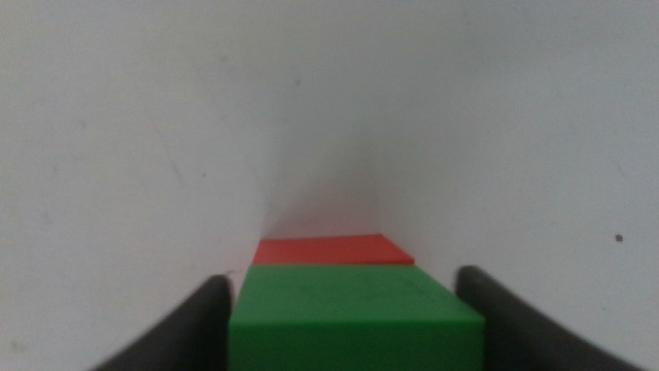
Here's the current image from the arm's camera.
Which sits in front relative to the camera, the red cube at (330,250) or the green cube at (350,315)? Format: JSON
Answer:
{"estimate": "green cube"}
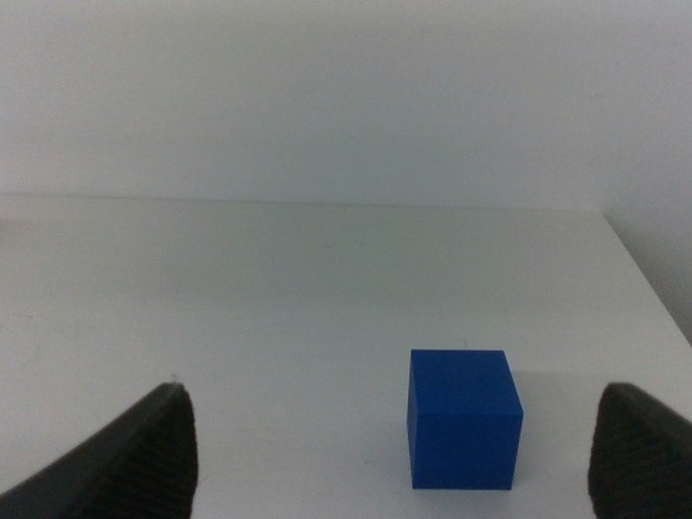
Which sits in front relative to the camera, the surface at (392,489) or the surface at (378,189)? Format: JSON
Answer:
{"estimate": "surface at (392,489)"}
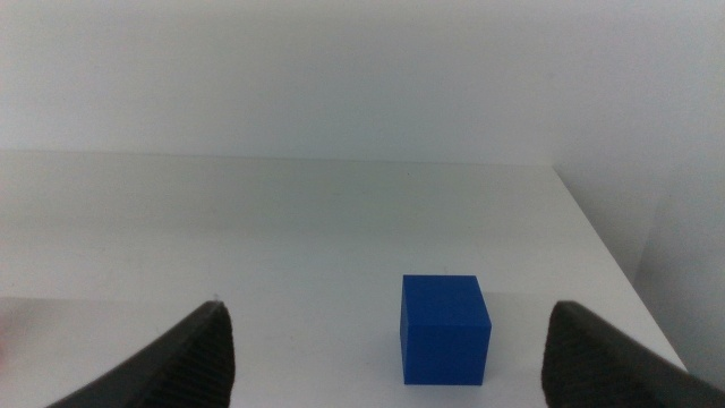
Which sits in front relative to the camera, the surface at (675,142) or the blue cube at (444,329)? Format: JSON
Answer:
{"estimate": "blue cube at (444,329)"}
